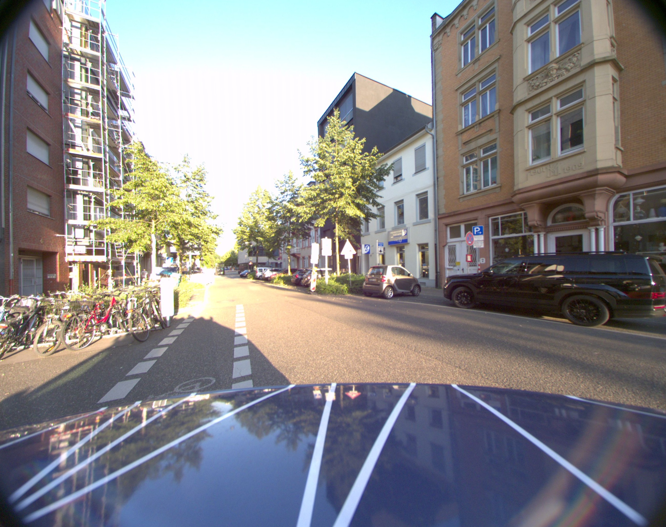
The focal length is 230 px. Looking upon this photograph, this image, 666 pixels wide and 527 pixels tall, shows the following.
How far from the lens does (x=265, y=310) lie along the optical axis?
8865 millimetres

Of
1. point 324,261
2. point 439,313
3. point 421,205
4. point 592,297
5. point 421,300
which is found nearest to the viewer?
point 592,297

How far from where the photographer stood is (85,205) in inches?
564

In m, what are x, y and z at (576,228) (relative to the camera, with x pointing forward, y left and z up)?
(8.96, -9.29, 1.42)

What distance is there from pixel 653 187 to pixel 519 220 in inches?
156

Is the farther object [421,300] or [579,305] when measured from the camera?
[421,300]

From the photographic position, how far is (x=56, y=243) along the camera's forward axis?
12.9m

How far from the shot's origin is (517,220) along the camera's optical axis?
11.0 meters

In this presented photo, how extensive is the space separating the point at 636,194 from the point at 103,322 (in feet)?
51.9

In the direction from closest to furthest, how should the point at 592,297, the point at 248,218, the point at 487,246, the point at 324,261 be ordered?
the point at 592,297
the point at 487,246
the point at 324,261
the point at 248,218

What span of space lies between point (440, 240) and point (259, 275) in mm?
25192

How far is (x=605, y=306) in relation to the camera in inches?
201

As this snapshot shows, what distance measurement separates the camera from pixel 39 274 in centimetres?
1259

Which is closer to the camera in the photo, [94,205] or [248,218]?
[94,205]

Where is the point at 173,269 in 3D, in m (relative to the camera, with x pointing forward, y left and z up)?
(22.46, 15.45, -0.32)

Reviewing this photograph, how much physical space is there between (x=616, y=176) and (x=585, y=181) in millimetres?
688

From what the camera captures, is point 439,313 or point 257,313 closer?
point 439,313

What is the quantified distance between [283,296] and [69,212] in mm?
13692

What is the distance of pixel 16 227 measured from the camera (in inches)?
406

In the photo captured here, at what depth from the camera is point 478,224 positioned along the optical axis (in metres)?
12.4

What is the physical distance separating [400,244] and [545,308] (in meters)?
11.6

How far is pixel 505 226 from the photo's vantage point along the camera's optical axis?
1259 cm

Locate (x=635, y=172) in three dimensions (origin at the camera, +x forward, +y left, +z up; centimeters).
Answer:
(781, -1006, 312)
